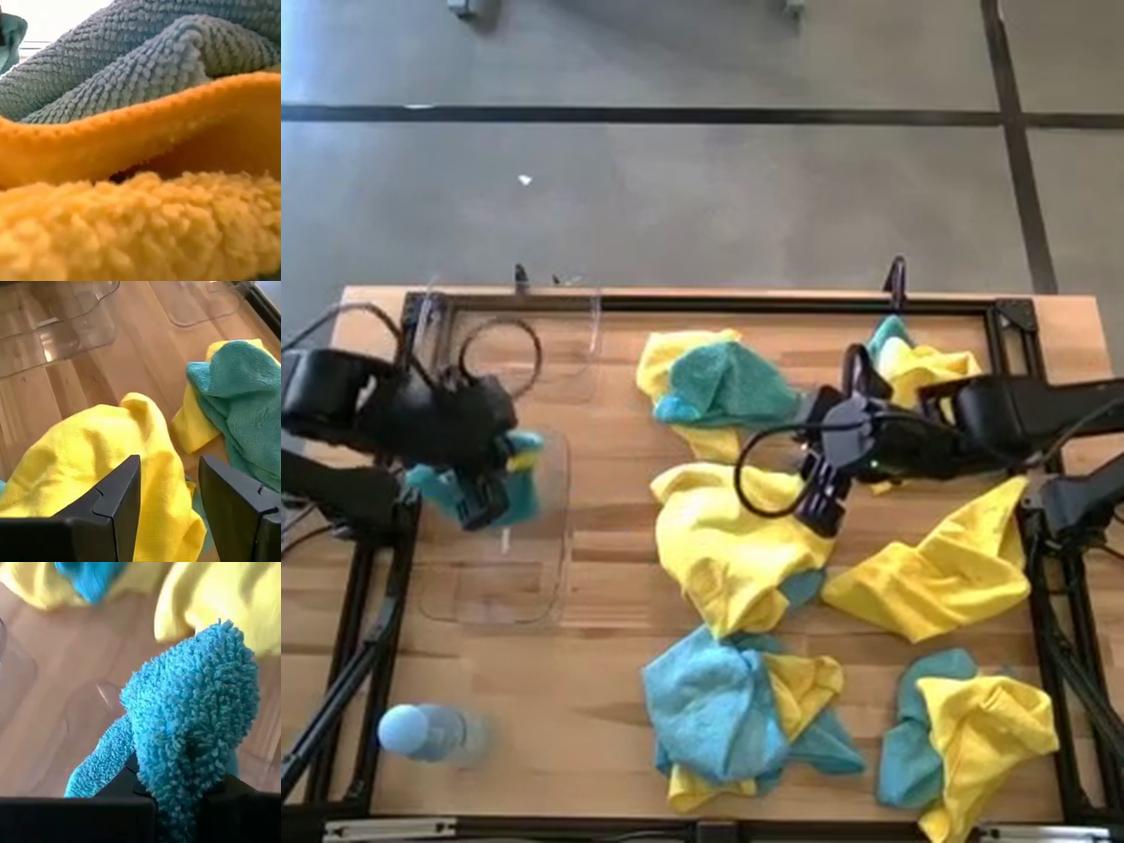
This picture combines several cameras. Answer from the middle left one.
Measured at the fingertips, my distance to the yellow towel at (97, 461) is 19.7 centimetres.
